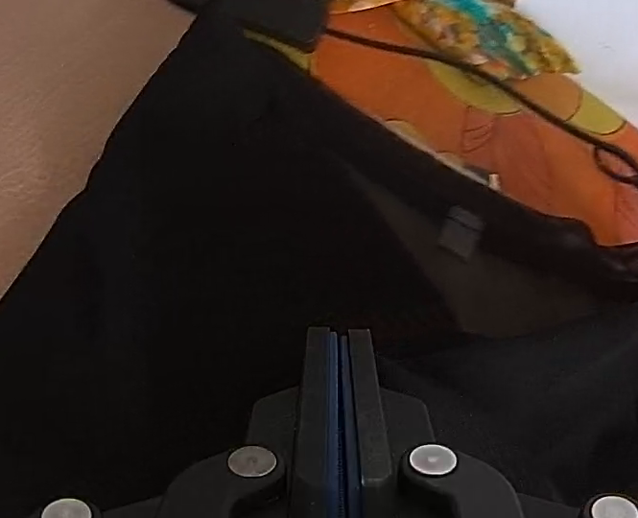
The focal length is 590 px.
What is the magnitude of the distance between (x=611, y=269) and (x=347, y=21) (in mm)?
152

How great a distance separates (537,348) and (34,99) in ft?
0.632

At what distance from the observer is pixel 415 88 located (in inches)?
9.30

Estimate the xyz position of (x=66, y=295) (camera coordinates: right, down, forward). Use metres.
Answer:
(-0.072, 0.012, 0.158)

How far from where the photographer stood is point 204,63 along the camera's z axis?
190mm

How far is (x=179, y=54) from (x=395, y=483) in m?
0.162

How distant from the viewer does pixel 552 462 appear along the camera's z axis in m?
0.158

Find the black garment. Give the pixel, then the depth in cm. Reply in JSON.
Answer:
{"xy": [168, 291], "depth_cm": 16.2}

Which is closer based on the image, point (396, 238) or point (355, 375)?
point (355, 375)

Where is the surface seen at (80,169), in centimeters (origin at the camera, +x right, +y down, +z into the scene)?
(-8.1, -2.9, 18.6)

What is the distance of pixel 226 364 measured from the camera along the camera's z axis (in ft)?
0.516

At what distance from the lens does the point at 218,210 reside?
178mm

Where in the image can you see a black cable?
(513, 89)

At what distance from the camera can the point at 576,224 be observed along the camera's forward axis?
21.7 centimetres

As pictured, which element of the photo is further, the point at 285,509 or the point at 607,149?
the point at 607,149

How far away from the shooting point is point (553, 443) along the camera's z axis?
0.523 ft

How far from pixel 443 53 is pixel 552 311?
0.404ft

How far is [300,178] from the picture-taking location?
0.637ft

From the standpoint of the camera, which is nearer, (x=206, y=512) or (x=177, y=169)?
(x=206, y=512)
